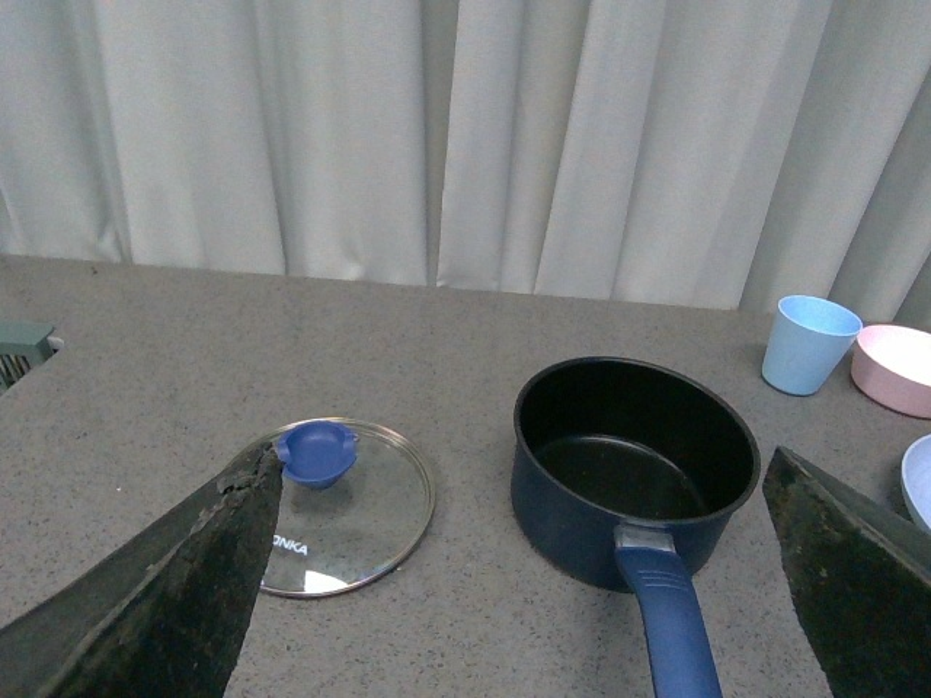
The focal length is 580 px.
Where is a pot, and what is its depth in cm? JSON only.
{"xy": [634, 461], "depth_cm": 48.1}
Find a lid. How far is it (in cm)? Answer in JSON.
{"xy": [351, 522], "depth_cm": 42.0}
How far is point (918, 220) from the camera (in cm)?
67.1
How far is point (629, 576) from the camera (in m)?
0.289
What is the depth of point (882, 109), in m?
0.601
